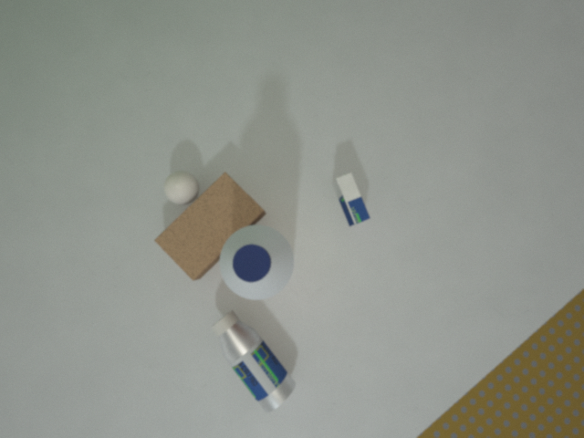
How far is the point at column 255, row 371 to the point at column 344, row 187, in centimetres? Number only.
22.0
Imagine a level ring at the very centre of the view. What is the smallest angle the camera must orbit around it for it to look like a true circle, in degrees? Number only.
6
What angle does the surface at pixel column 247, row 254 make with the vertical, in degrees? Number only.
90
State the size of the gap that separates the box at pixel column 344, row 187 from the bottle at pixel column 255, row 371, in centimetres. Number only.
16.2
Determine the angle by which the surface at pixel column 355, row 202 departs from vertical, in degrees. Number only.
90
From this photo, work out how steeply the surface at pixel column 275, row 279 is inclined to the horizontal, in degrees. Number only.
53
